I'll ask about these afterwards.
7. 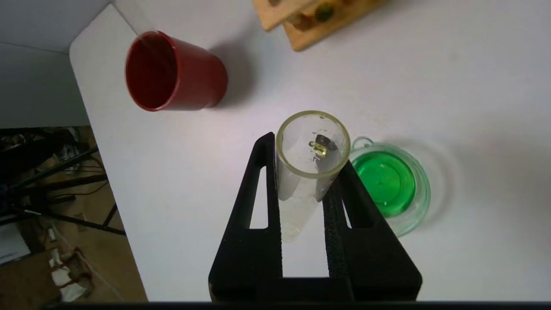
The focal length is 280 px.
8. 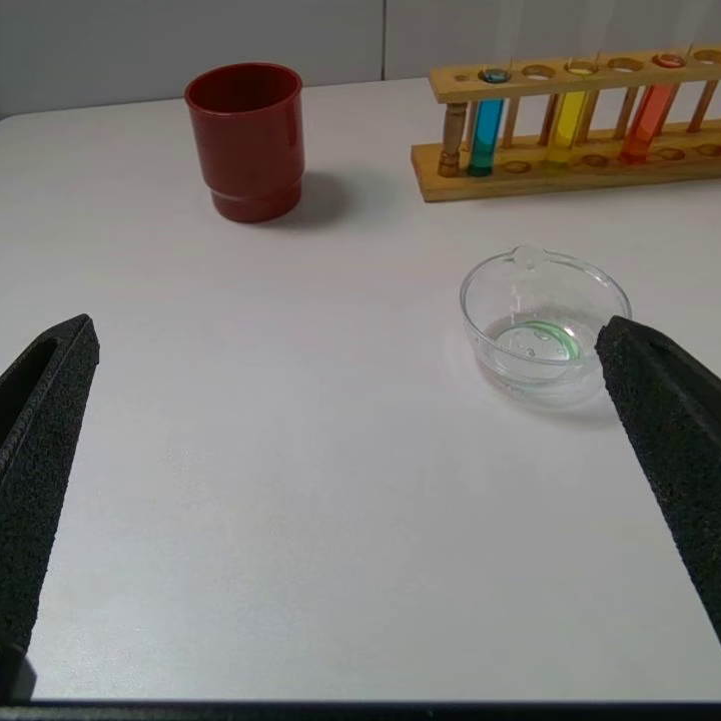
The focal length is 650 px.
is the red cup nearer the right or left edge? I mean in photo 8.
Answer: left
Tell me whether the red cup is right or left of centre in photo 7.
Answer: left
